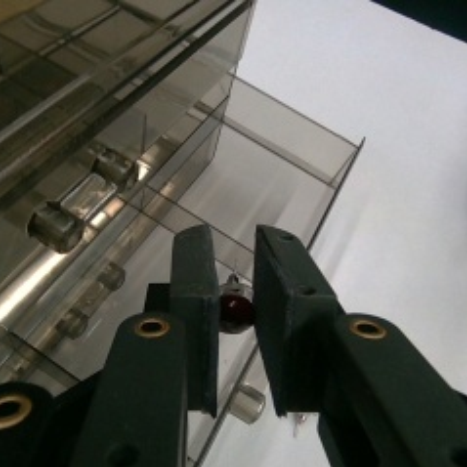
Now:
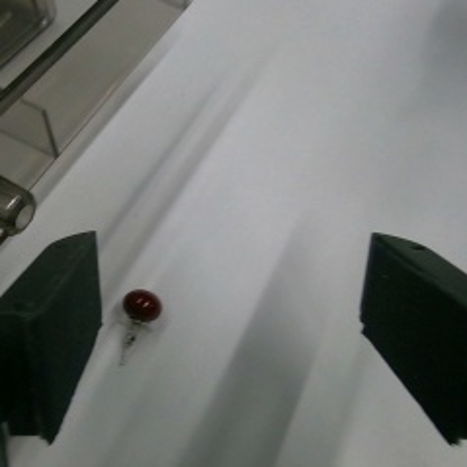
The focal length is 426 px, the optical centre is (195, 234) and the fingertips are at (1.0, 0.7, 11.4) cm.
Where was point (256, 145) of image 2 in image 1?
[362, 277]
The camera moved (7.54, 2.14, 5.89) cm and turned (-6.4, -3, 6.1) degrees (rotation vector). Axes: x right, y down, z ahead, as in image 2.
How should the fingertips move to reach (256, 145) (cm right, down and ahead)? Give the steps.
In image 1: (362, 277)
Lens distortion: small
With the camera's turn undone = (362, 277) rotated by (6.4, 3, -6.1) degrees = (389, 210)
Shift in x = 389 - 256 = 133 px
Pixels from centre = 389 - 195 = 194 px
Depth = (focal length * move right - pixels from centre * move ahead) / shift = (426 * 7.54 - 194 * 5.89) / 133 = (3212.04 - 1142.66) / 133 = 2069.38 / 133 = 15.6 cm
Right of the camera = (x - centre x) * depth / focal length = (256 - 195) * 15.6 / 426 = 2.2 cm
Down from the camera = (y - centre y) * depth / focal length = (145 - 234) * 15.6 / 426 = -3.3 cm
Offset = (right, down, depth) - fingertips = (2.2, -3.3, 15.6) - (1.0, 0.7, 11.4) = (1.2, -4.0, 4.2) cm
Between the fingers? no
